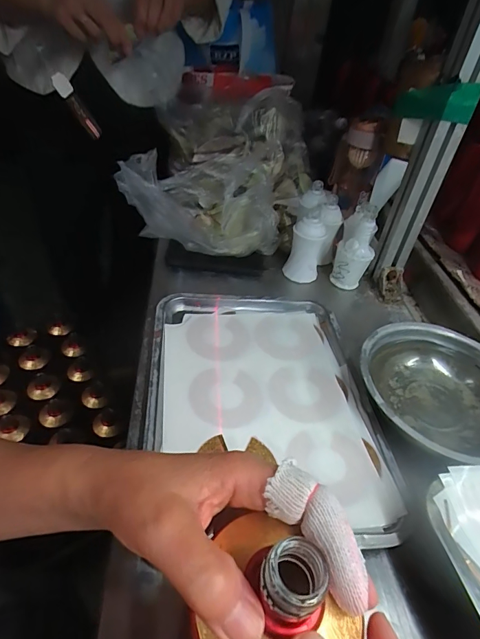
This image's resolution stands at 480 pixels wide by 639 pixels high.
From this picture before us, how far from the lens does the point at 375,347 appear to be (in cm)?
49.7

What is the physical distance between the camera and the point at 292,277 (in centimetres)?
66.0

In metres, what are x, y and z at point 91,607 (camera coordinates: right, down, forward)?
(-0.124, 0.240, 0.324)

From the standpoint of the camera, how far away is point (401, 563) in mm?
340

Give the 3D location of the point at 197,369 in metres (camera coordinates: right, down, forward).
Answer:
(-0.052, 0.062, 0.479)

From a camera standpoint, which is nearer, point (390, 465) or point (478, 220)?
point (390, 465)

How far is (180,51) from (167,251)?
0.573 metres

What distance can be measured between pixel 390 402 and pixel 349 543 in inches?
12.84

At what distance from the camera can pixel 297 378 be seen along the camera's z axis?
489 millimetres

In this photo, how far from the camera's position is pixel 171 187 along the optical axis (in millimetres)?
737

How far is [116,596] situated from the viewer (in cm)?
30.5

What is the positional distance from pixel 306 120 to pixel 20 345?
1080mm

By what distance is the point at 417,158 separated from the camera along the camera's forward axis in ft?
1.834

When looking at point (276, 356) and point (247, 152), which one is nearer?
point (276, 356)

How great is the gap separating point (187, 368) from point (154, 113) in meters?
0.624

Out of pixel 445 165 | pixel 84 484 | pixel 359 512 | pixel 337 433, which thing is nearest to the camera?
pixel 84 484

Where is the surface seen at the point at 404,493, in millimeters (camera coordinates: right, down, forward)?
(162, 171, 381)

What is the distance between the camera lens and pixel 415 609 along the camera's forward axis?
32.2 cm

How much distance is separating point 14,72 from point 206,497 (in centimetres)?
96.7

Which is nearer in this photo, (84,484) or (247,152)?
(84,484)

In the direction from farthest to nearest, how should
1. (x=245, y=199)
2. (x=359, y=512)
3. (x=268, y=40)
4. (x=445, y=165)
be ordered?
(x=268, y=40) → (x=245, y=199) → (x=445, y=165) → (x=359, y=512)

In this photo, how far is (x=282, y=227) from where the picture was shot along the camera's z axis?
0.705 meters

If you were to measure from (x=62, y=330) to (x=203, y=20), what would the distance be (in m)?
0.843
